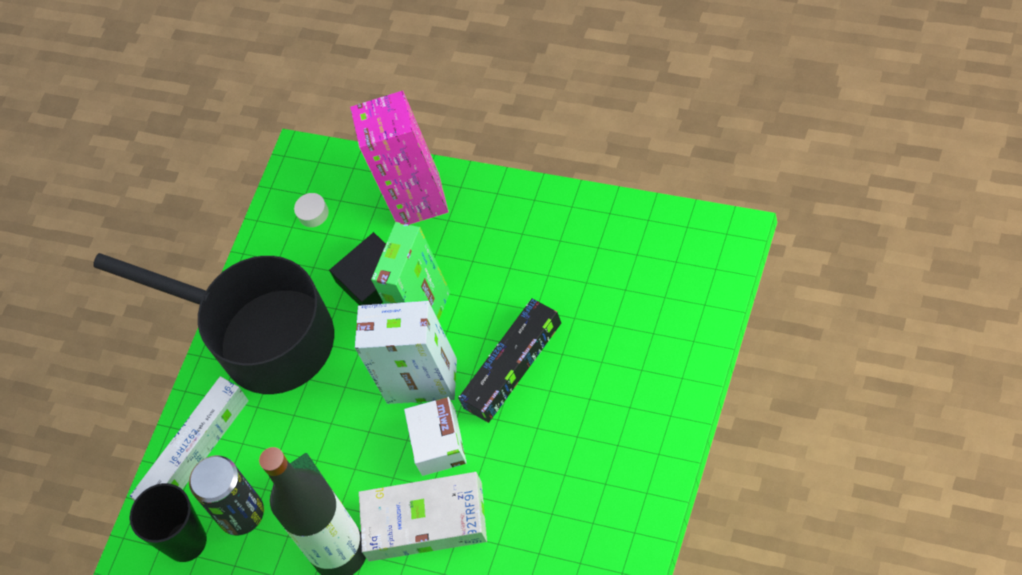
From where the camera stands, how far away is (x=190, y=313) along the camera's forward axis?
403.3cm

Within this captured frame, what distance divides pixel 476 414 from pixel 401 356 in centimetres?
14.8

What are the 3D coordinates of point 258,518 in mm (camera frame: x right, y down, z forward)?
(-336, 307, 2732)

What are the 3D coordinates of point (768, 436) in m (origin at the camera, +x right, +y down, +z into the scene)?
(0.458, 0.265, 3.659)

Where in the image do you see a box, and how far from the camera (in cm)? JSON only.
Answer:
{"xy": [435, 436], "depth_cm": 270.7}

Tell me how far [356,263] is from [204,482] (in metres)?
0.401

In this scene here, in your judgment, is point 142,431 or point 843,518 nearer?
point 843,518

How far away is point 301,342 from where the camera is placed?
2761 mm

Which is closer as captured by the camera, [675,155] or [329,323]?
[329,323]

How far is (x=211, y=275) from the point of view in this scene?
4065mm

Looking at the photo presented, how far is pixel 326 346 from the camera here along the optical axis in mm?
2831

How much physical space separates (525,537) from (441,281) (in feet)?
1.271

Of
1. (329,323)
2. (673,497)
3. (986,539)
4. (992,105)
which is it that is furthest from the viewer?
(992,105)

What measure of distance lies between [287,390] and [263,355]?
0.068 m

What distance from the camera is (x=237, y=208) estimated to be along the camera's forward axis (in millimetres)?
4133

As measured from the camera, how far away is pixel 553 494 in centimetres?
267.9

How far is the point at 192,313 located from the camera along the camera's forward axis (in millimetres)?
4032

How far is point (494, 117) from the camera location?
13.496ft
